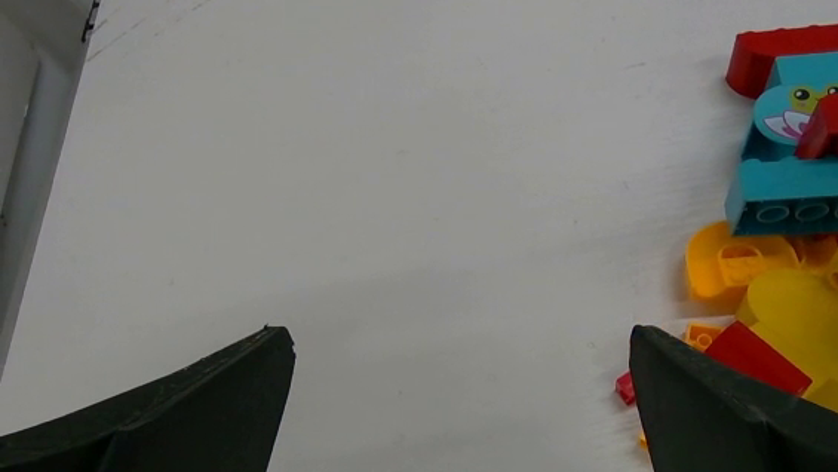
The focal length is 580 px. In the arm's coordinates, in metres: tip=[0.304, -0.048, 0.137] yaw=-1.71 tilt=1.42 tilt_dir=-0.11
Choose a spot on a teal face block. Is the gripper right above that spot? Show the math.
Teal face block: at (813, 171)
Going straight down, the gripper lands at: (519, 453)
Error right in the picture ≈ 0.134 m
Error up in the picture ≈ 0.098 m
Picture right, in the arm's axes = (cos(yaw), sin(yaw)) = (cos(-1.71), sin(-1.71)) = (-0.139, -0.990)
Picture up, in the arm's axes = (-sin(yaw), cos(yaw)) = (0.990, -0.139)
Move = error right × picture right + error up × picture up = 0.134 × (-0.139, -0.990) + 0.098 × (0.990, -0.139) = (0.078, -0.146) m
Target = tip + move = (0.304, -0.048) + (0.078, -0.146) = (0.382, -0.194) m
Length of the move = √(0.078² + (-0.146)²) = 0.166 m
Lined up (within 0.02 m)? 0.166 ≥ 0.02, so no
